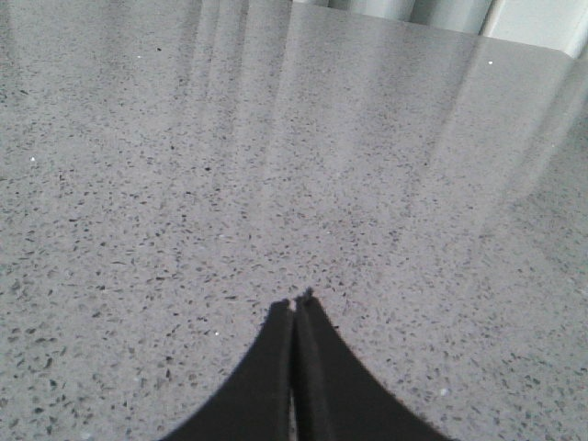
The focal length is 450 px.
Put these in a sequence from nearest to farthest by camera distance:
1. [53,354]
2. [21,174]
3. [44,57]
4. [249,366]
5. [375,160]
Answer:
[249,366] → [53,354] → [21,174] → [375,160] → [44,57]

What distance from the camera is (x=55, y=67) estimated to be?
30.6 centimetres

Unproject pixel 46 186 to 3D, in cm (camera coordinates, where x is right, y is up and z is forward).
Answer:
(-11.4, 1.1, 20.7)

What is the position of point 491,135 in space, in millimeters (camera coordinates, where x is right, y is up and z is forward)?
(153, 59, 357)

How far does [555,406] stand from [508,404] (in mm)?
19

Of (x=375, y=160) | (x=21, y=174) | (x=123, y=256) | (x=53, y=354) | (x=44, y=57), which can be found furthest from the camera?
(x=44, y=57)

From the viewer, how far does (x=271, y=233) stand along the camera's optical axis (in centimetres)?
21.1

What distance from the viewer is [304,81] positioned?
37.5 cm

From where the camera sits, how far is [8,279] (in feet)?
0.536

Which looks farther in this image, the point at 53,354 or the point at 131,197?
the point at 131,197

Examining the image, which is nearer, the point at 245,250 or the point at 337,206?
the point at 245,250

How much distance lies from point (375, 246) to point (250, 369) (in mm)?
146

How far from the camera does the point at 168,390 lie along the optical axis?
0.142m

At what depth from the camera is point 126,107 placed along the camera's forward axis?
0.281 metres

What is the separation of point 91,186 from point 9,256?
2.03 inches

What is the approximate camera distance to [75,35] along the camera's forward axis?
14.09 inches

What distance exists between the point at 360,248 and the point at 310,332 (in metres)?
0.125

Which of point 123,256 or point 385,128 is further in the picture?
point 385,128

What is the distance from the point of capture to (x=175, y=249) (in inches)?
7.52

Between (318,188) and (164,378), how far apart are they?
13.4 cm

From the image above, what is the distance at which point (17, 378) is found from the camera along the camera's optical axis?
0.136 metres

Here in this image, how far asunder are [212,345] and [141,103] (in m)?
0.187

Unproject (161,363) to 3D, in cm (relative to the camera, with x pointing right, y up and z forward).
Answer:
(-4.5, -5.0, 14.9)
